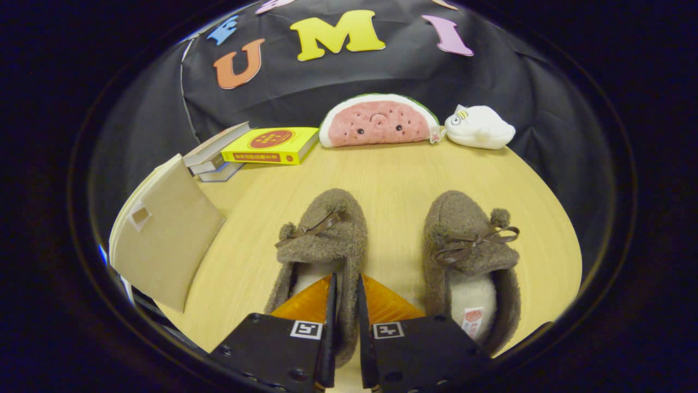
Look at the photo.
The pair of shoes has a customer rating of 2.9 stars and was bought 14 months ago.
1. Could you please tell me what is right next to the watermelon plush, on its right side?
A small white plush toy is right next to it.
2. Please compare the yellow book near (272, 146) and the wooden table near (392, 180) and say which is nearer to the camera. Tell me briefly.
The wooden table is in front.
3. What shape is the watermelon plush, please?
A half-round slice
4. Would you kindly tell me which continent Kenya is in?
Kenya is in Africa.
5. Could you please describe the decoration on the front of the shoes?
Each shoe has a bow and small pom-poms on the front.
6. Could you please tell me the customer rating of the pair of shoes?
The pair of shoes has a customer rating of 2.9 stars.
